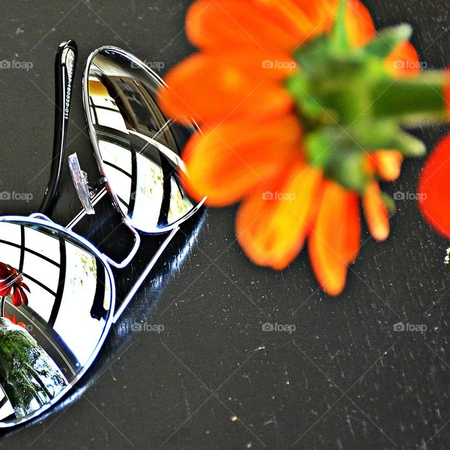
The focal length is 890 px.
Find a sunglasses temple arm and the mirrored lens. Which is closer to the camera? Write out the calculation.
Sunglasses temple arm: pixel (61, 119), depth ≈ 28.4 cm
Mirrored lens: pixel (29, 322), depth ≈ 25.6 cm
Comparison: 25.6 < 28.4
Closer to the camera: mirrored lens
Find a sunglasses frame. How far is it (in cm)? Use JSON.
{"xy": [41, 219], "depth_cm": 26.0}
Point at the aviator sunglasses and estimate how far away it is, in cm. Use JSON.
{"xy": [36, 264], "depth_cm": 25.8}
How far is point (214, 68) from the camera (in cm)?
28.9
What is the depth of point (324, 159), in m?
0.27
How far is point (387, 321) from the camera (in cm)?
27.7
